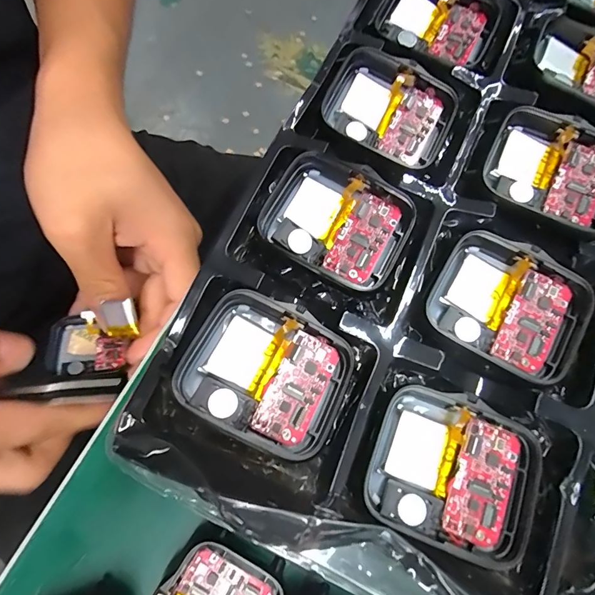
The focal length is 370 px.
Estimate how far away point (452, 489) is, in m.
0.095
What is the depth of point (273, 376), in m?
0.094
